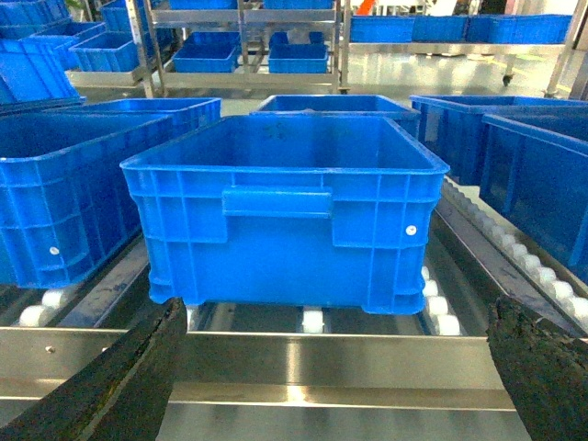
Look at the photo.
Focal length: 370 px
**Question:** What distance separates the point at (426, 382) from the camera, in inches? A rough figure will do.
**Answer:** 14 in, roughly.

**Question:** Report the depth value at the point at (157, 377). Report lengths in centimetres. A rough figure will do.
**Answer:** About 8 cm.

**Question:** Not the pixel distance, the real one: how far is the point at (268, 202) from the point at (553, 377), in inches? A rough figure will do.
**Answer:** The distance is about 11 in.

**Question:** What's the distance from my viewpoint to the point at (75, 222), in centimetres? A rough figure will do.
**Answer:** It's about 45 cm away.

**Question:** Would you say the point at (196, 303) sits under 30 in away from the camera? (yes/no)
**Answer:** yes

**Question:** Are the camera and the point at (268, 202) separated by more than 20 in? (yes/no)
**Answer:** no

